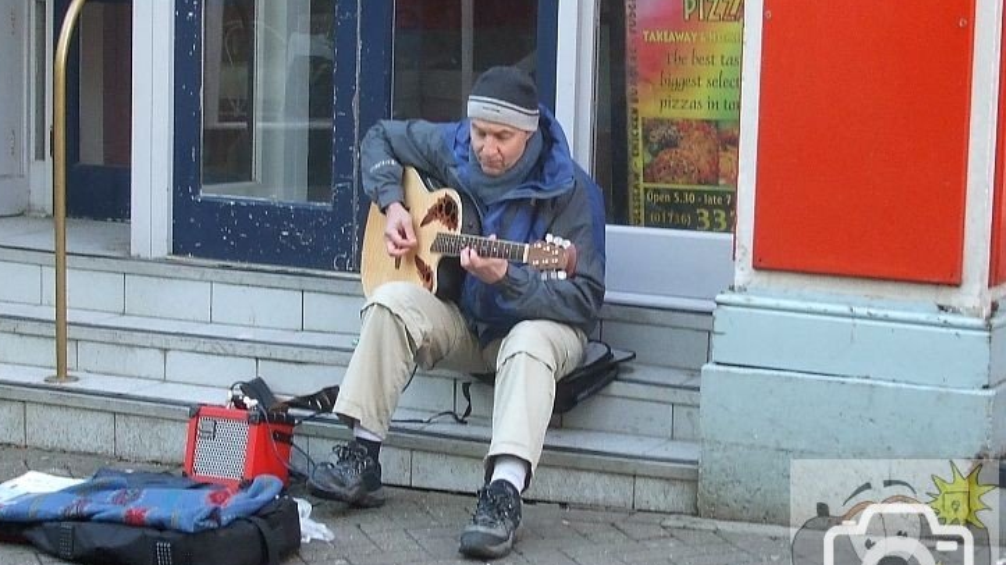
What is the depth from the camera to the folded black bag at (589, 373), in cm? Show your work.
Opposite edges: (615, 349), (554, 413)
Actual size across the view ~ 26.2 cm
Size in pixels = sqrt((615 - 554)**2 + (413 - 349)**2) = 88 px
Focal length ~ 1950 px
Depth = focal length * actual size / size in pixels = 1950 * 26.2 / 88 = 580.6 cm
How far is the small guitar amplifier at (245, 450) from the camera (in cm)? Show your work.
Opposite edges: (184, 444), (292, 444)
Actual size across the view ~ 31.2 cm
Size in pixels = 292 - 184 = 108 px
Depth = focal length * actual size / size in pixels = 1950 * 31.2 / 108 = 563.3 cm
